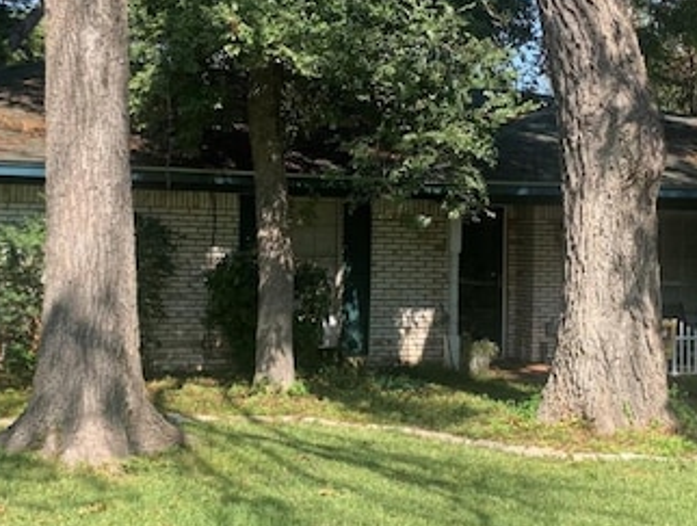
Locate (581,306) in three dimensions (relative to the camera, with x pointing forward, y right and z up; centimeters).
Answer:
(983, 209, -39)

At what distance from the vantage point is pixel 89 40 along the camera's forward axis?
8.09 metres

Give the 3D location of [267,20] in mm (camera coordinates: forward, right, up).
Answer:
(9996, -748, 2236)

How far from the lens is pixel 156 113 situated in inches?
473

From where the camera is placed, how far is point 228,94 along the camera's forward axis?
1208 cm

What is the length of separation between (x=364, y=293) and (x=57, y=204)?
739 centimetres

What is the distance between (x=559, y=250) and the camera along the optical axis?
15898mm

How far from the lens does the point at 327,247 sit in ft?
49.1

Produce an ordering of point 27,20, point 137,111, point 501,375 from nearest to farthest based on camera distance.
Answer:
point 137,111, point 501,375, point 27,20

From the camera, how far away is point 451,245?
47.6ft

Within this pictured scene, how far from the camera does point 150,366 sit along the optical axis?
13.6 metres

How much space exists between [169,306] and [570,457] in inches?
260

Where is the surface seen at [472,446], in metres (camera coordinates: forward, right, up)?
(9.16, 1.04, -1.53)

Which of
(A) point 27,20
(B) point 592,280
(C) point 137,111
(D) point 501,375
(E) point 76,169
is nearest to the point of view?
(E) point 76,169

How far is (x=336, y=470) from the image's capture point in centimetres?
803

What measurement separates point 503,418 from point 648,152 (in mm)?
2799

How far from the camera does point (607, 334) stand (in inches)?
383

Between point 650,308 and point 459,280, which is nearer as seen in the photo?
point 650,308

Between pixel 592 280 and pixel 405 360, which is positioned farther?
pixel 405 360

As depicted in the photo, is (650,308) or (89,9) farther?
(650,308)

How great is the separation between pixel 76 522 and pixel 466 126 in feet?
19.7

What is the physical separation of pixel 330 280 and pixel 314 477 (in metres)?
7.04

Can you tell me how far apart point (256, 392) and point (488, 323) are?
5.61 metres
